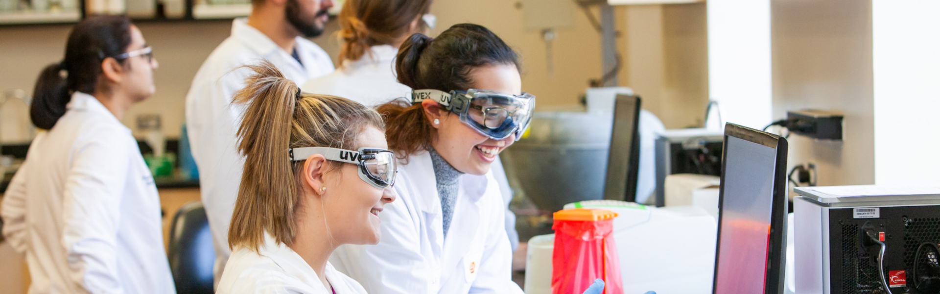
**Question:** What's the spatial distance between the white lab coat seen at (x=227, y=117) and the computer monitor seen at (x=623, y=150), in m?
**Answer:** 1.06 m

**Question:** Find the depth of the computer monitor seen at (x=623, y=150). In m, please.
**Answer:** 2.60 m

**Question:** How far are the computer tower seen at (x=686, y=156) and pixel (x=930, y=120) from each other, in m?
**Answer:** 0.74 m

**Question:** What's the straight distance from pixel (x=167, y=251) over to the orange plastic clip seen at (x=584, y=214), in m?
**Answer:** 1.36 m

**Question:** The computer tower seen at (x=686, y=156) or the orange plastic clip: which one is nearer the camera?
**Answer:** The orange plastic clip

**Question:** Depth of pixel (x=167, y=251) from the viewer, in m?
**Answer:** 2.71 m

